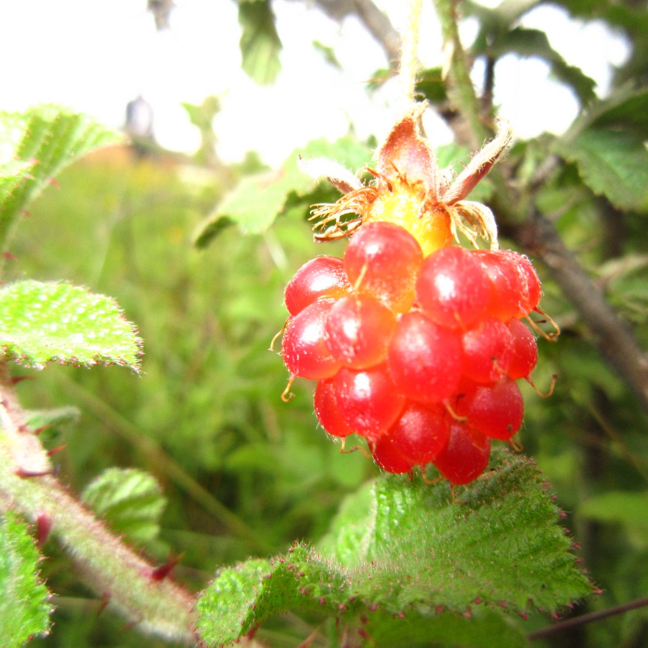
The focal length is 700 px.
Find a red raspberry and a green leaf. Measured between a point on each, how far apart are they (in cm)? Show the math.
Red raspberry: at (414, 318), depth ≈ 3.7 cm
Green leaf: at (470, 546), depth ≈ 4.2 cm
Difference across the image ≈ 1.4 cm
Depth difference = 4.2 − 3.7 = 0.5 cm
Straight-line distance = √(difference across the image² + depth difference²) = √(1.4² + 0.5²) = 1.5 cm
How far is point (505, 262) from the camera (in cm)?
3.8
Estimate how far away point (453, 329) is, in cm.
3.7
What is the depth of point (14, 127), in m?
0.048
